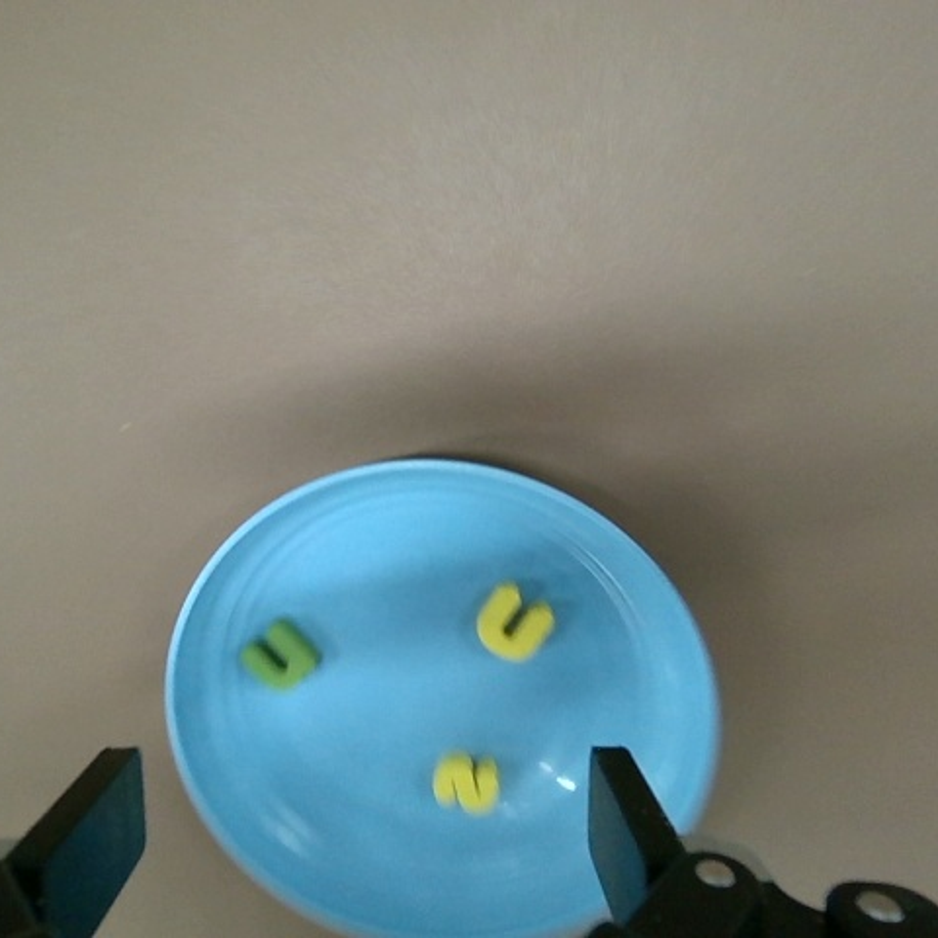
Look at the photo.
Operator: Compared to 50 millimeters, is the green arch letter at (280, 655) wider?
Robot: no
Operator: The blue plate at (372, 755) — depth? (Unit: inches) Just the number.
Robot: 11.6
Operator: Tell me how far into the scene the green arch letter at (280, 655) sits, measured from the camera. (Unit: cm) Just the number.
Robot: 28.9
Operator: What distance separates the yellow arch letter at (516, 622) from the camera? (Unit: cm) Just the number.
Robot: 27.4
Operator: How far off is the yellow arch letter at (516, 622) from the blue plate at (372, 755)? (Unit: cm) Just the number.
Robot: 8.0
